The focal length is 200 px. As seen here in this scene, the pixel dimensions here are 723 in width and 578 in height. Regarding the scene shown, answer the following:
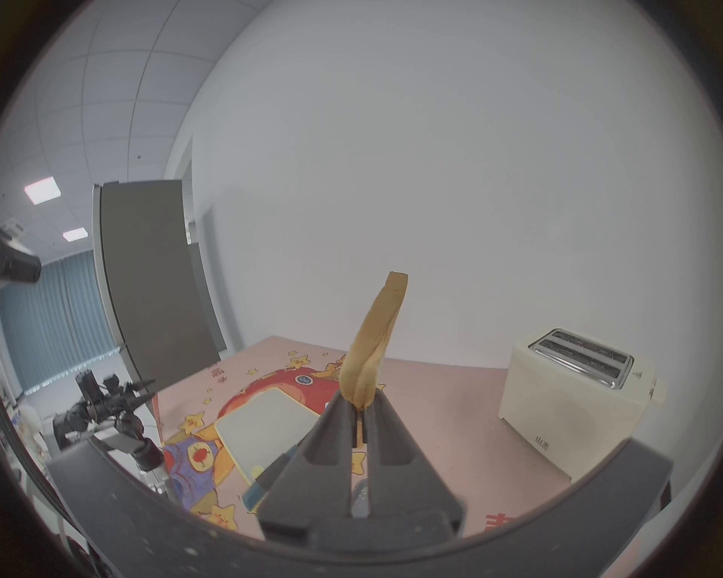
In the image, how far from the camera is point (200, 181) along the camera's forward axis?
3.512 feet

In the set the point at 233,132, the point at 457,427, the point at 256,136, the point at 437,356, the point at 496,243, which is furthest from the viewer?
the point at 233,132

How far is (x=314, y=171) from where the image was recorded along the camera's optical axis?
543 millimetres

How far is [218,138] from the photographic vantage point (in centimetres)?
83.5

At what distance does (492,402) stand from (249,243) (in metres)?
1.03

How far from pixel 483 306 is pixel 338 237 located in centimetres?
42.4

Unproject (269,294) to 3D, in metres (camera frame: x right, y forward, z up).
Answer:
(-0.410, 0.823, -0.029)

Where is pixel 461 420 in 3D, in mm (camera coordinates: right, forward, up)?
(188, 300, -250)

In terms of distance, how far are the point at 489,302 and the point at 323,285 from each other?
47.9 centimetres

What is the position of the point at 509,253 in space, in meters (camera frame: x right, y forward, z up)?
(0.310, 0.347, 0.072)

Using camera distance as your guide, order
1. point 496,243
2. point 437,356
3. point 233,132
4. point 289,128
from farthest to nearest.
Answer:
point 233,132 > point 289,128 > point 437,356 > point 496,243

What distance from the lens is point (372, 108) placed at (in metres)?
0.40

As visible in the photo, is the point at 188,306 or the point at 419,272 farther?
the point at 188,306

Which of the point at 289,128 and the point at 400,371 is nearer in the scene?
the point at 400,371

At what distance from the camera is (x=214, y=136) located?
859 millimetres

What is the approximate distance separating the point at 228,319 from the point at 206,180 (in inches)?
38.10

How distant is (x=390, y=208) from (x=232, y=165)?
36.13 inches

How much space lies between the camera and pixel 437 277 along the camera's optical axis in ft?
1.45

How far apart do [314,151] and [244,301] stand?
0.84 m

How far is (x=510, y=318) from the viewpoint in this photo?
371 mm

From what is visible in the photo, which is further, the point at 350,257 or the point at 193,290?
the point at 193,290

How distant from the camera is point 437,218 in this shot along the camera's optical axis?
41.2 centimetres

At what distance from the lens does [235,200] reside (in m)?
0.82
